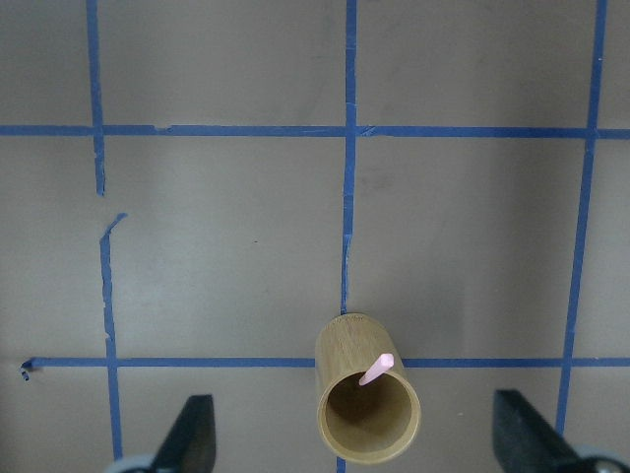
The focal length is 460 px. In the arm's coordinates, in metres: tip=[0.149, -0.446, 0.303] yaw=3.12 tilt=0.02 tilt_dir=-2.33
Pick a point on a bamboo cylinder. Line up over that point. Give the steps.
Bamboo cylinder: pixel (368, 424)
Going straight down, the gripper lands at: (326, 264)
Gap right in the picture ≈ 0.032 m
Gap up in the picture ≈ -0.131 m
Picture right, in the arm's axes = (cos(yaw), sin(yaw)) = (cos(3.12), sin(3.12)) = (-1.000, 0.022)
Picture up, in the arm's axes = (-sin(yaw), cos(yaw)) = (-0.022, -1.000)
Move = gap right × picture right + gap up × picture up = 0.032 × (-1.000, 0.022) + (-0.131) × (-0.022, -1.000) = (-0.029, 0.132) m
Goal = tip + move = (0.149, -0.446) + (-0.029, 0.132) = (0.120, -0.314) m
Length of the move = √((-0.029)² + 0.132²) = 0.135 m
Lined up already (within 0.02 m)? 0.135 ≥ 0.02, so no
